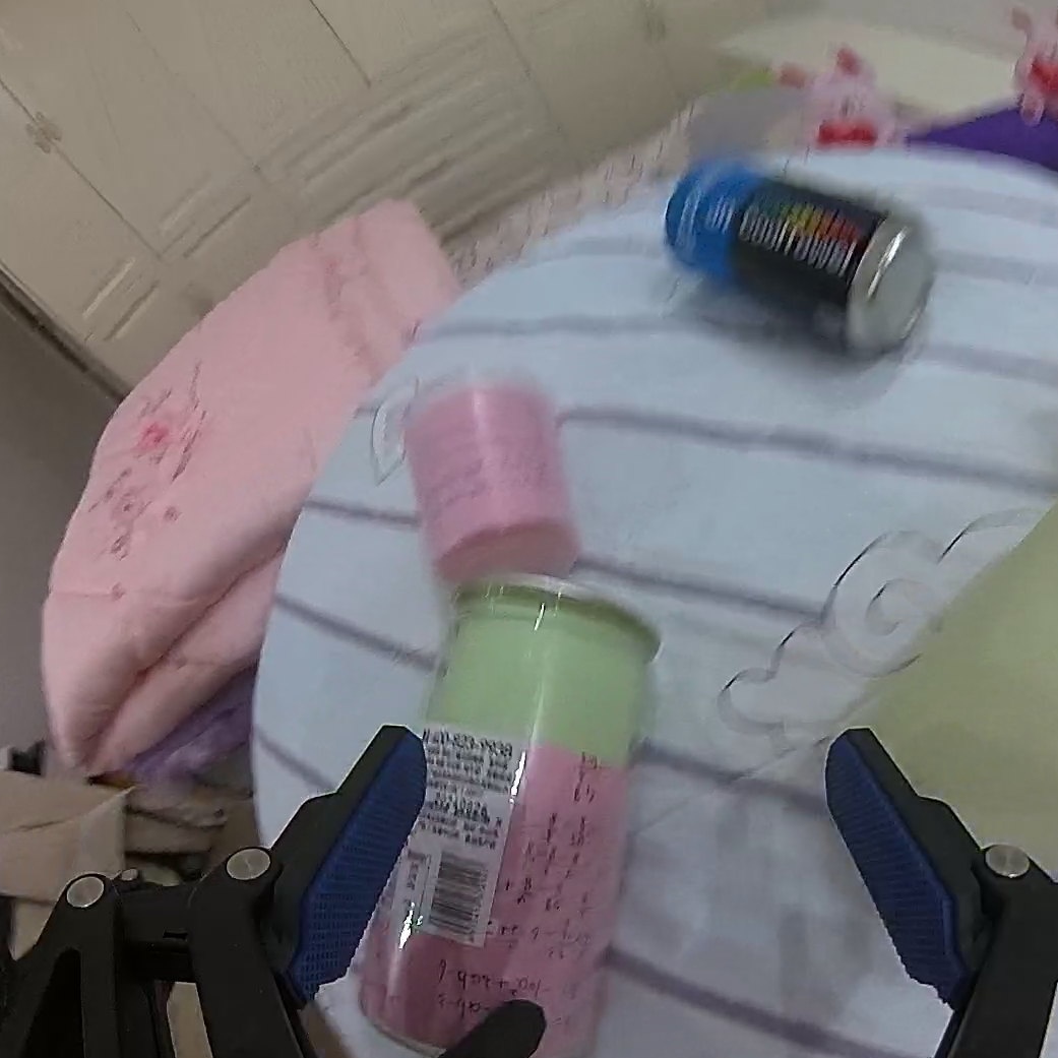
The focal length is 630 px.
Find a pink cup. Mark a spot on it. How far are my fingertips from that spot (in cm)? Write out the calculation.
Where the fingertips would meet: at (629, 748), depth ~ 12.9 cm
Pink cup: at (484, 448), depth ~ 21.8 cm
Forward = object depth - fingertip depth = 21.8 - 12.9 = 8.9 cm
Right of the fingertips ~ -5.1 cm
Down from the fingertips ~ -8.2 cm
Distance = sqrt(forward**2 + right**2 + down**2) = sqrt(8.9**2 + (-5.1)**2 + (-8.2)**2) = 13.1 cm
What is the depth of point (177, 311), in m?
1.41
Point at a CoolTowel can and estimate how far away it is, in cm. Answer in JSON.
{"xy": [846, 265], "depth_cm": 19.8}
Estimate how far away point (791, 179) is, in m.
0.22
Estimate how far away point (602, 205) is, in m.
1.18
